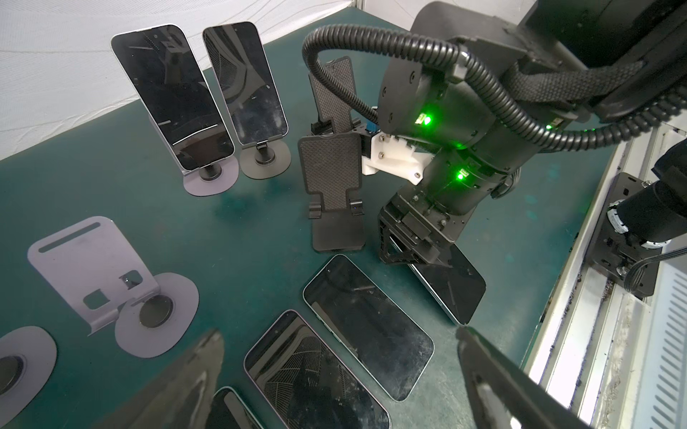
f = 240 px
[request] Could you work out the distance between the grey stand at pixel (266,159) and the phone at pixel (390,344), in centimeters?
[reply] around 30.3 centimetres
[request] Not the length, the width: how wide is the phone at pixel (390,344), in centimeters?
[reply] around 7.1 centimetres
